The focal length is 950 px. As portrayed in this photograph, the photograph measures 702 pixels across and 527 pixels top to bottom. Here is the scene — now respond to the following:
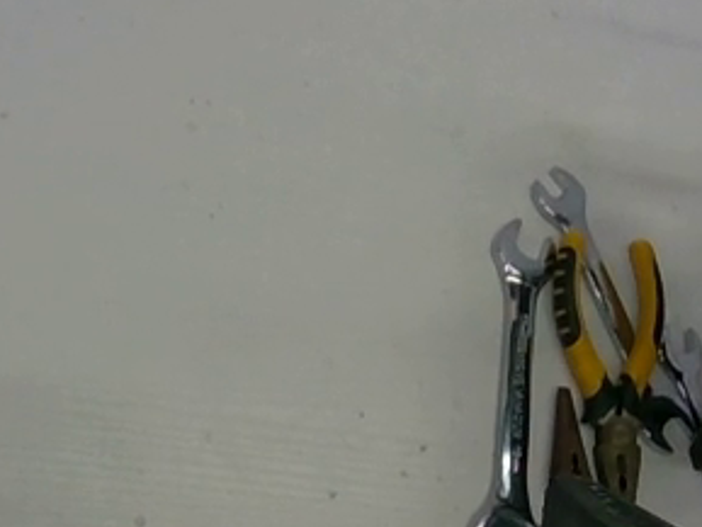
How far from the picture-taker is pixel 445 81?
51.2 centimetres

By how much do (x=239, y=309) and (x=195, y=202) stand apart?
5.3cm

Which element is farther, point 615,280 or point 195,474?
point 615,280

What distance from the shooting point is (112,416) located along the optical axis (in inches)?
15.29

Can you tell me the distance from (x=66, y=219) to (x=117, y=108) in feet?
0.200

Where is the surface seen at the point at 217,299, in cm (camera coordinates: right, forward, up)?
(-6.0, 42.4, -1.7)

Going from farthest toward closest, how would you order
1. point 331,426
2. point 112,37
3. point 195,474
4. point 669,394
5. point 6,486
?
point 669,394 → point 112,37 → point 331,426 → point 195,474 → point 6,486

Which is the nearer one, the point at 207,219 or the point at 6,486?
the point at 6,486

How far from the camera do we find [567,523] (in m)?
0.136

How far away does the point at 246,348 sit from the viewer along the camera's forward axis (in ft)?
1.378

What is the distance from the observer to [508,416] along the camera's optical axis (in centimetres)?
45.2

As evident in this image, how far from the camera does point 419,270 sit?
466 mm

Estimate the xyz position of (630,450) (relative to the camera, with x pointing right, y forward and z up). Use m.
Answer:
(0.135, 0.460, -0.091)

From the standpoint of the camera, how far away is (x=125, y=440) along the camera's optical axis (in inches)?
15.20

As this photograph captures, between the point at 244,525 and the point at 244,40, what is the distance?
235 millimetres

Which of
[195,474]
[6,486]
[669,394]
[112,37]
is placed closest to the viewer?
[6,486]

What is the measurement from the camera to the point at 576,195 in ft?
1.688

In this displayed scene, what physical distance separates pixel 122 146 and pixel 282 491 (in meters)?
0.171

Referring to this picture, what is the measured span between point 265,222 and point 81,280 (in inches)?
3.56

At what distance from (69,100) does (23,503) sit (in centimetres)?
18.2

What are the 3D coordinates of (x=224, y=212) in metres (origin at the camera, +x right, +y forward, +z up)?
(-0.059, 0.440, 0.022)

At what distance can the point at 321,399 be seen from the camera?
1.392 feet

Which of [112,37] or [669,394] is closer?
[112,37]
